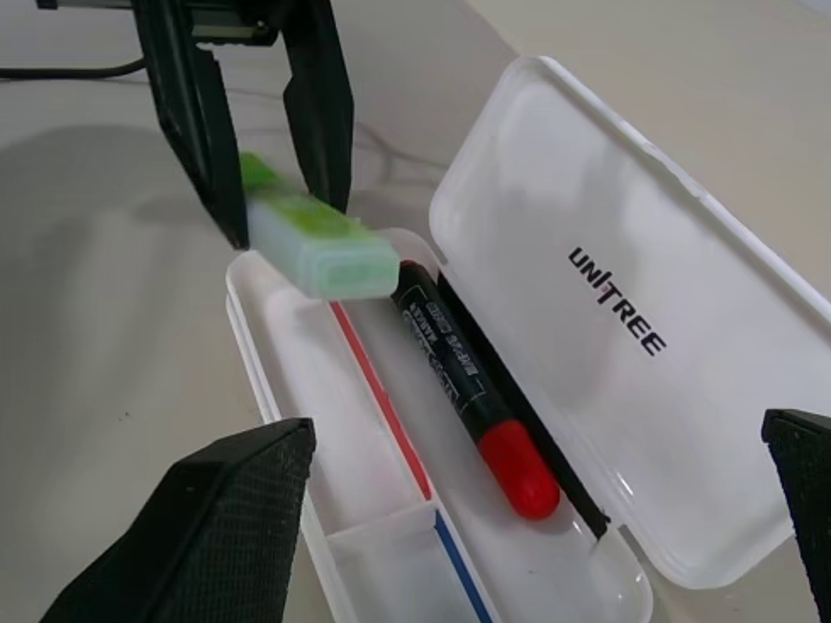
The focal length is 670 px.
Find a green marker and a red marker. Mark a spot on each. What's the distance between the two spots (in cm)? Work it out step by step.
Green marker: at (323, 252), depth ≈ 18.3 cm
Red marker: at (504, 443), depth ≈ 23.5 cm
Difference across the image ≈ 7.7 cm
Depth difference = 23.5 - 18.3 = 5.2 cm
Straight-line distance = √(difference across the image² + depth difference²) = √(7.7² + 5.2²) = 9.3 cm
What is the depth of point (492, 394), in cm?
24.8
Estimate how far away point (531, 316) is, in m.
0.264
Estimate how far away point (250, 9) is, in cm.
20.5
